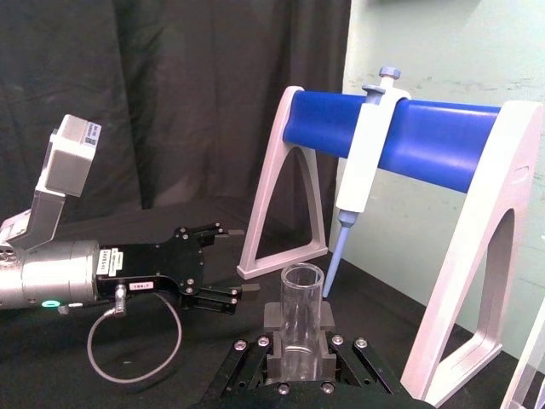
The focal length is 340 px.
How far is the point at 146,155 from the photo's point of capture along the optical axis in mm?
707

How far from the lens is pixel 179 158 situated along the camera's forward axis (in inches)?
29.57

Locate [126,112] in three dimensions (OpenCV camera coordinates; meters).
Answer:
(-0.283, -0.181, 0.649)

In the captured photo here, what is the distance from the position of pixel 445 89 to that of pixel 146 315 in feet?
2.186

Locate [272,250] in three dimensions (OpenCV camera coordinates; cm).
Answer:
(0.0, 8.0, 59.6)

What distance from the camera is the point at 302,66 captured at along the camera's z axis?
2.540ft

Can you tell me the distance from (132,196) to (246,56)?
0.392 metres

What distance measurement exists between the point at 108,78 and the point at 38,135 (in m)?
0.157

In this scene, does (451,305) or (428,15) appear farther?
(428,15)

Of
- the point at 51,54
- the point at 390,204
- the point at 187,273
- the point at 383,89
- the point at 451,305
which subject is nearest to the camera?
the point at 451,305

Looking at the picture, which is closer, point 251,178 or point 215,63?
point 215,63

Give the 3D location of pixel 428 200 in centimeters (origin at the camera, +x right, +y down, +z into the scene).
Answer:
(34.6, -1.0, 73.6)

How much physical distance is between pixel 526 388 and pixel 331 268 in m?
0.190

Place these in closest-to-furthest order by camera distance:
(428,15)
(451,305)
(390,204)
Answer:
(451,305) < (428,15) < (390,204)

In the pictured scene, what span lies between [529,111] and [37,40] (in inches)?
26.16

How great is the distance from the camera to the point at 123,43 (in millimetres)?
608

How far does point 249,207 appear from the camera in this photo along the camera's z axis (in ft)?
2.537

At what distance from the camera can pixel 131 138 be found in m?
0.674

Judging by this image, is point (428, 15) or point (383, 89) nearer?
point (383, 89)

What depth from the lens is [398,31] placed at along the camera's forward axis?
0.713 m

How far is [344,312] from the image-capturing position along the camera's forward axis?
0.445 metres

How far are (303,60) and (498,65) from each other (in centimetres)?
38.5

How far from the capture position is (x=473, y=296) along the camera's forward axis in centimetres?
69.5
